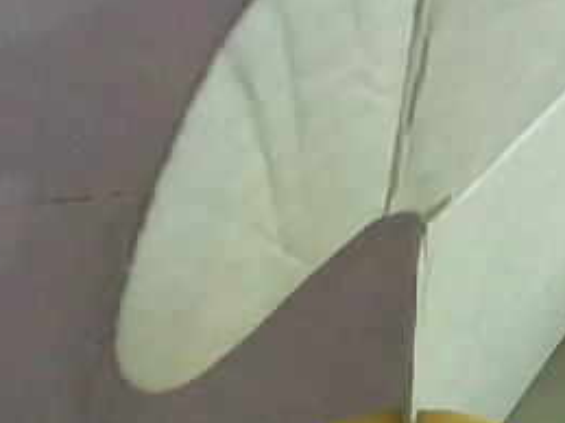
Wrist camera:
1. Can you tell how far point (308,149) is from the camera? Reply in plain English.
2.7 inches.
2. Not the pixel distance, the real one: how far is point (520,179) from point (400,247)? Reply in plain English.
Roughly 5.9 inches.
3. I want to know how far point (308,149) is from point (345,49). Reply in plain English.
Roughly 0.3 inches.
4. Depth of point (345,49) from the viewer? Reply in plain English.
It's roughly 2.5 inches from the lens.
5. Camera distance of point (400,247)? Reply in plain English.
Its depth is about 9.7 inches.
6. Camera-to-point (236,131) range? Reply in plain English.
Its depth is about 2.5 inches.
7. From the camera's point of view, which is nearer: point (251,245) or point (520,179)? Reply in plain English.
Should be point (251,245).
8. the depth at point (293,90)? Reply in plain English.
The depth is 2.5 inches.
